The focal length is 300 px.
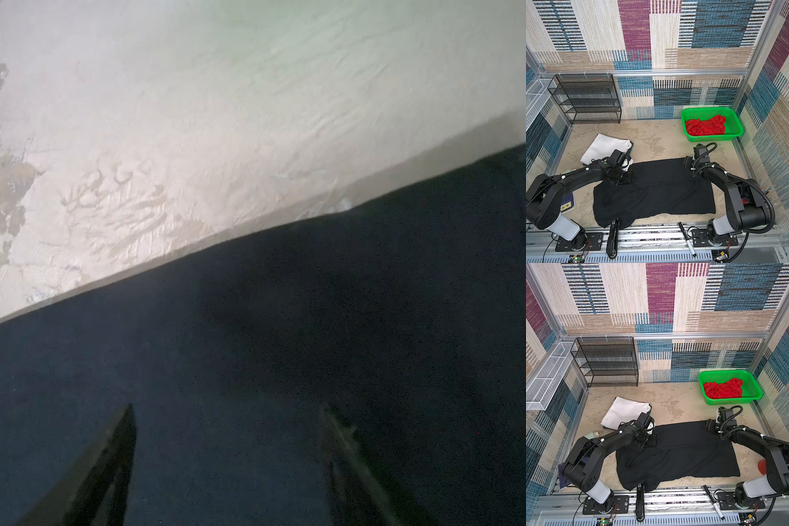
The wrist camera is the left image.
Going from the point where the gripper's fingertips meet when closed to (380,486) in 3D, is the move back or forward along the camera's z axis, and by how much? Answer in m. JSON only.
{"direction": "back", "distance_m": 0.025}

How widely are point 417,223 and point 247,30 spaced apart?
119 millimetres

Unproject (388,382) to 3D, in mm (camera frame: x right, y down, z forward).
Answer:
(46, 41, 116)

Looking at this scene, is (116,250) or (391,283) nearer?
(391,283)

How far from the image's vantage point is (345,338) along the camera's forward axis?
121mm

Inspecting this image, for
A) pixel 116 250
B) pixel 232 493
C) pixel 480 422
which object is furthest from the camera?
pixel 116 250

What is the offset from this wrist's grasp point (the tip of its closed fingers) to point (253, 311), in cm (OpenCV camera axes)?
(0.8, -2.9, 3.9)

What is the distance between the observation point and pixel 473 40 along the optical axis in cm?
12.4

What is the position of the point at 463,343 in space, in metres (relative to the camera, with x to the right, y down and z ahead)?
(0.067, 0.026, 0.110)

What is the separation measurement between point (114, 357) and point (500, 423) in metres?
0.16

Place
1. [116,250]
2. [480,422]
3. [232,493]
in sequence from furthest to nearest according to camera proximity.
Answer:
[116,250]
[232,493]
[480,422]

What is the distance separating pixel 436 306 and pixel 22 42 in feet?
0.96

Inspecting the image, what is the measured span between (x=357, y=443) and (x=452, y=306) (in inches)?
2.31

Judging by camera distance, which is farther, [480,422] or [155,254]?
[155,254]

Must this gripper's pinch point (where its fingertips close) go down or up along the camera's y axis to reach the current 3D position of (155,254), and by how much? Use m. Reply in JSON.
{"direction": "up", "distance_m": 0.054}

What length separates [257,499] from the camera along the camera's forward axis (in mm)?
128

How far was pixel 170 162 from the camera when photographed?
152mm

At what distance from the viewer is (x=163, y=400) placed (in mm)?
141

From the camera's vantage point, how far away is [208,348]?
0.14m

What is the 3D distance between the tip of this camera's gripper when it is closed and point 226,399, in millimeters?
42

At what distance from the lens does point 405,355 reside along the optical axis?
0.377 feet

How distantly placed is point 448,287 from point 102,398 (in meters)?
0.17

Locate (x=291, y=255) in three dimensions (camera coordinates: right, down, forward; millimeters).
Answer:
(11, -3, 126)

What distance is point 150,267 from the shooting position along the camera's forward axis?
0.492 feet

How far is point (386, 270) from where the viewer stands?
116mm

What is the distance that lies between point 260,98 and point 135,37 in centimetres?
9.1
